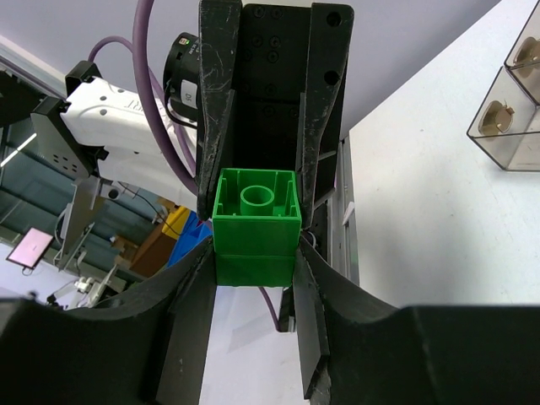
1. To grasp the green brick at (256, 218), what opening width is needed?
about 0.031 meters
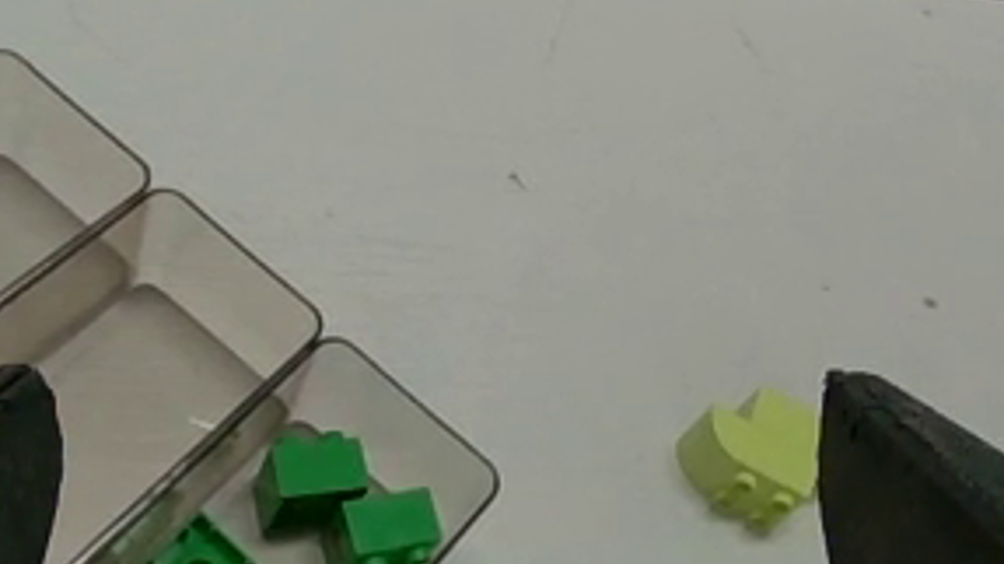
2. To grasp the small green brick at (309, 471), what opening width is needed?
about 0.036 meters
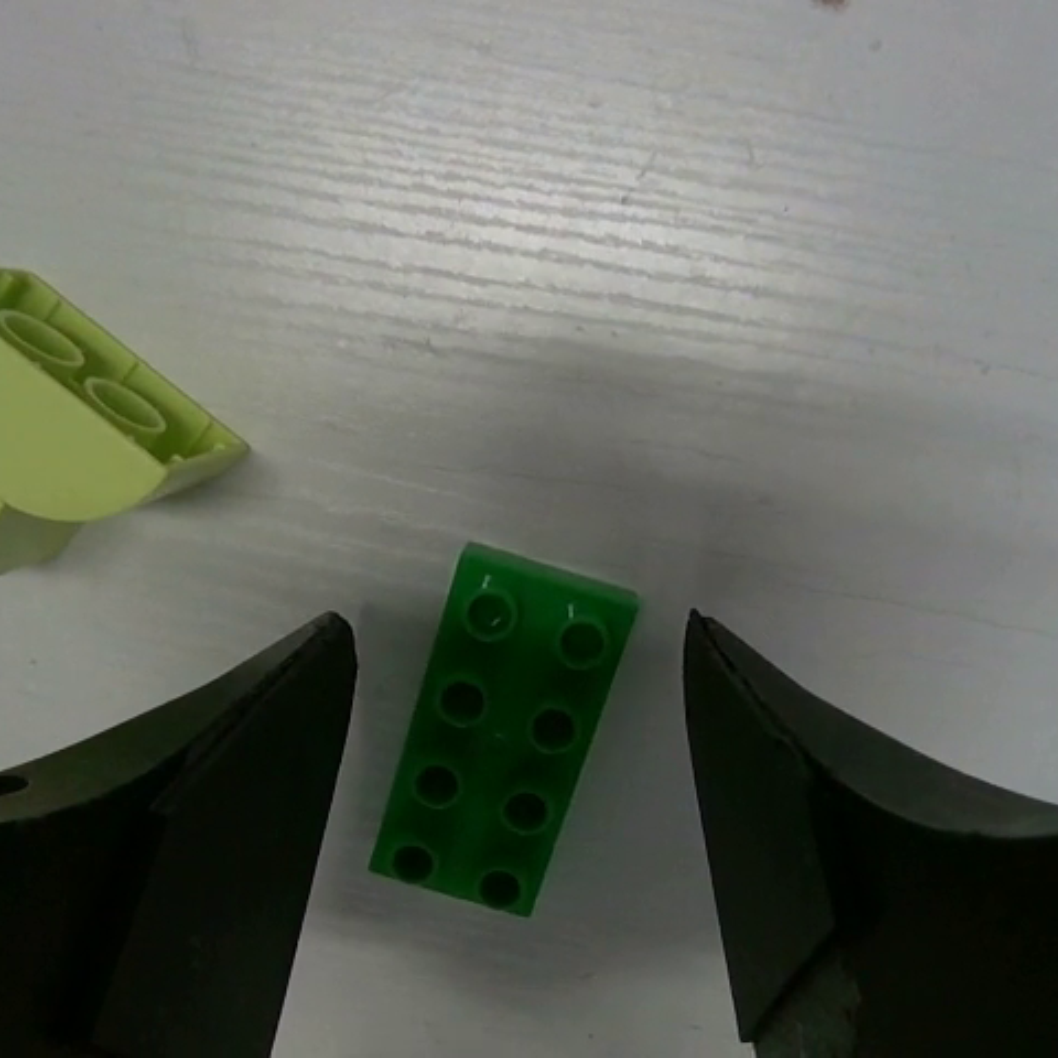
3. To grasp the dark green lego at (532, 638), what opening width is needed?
about 0.031 meters
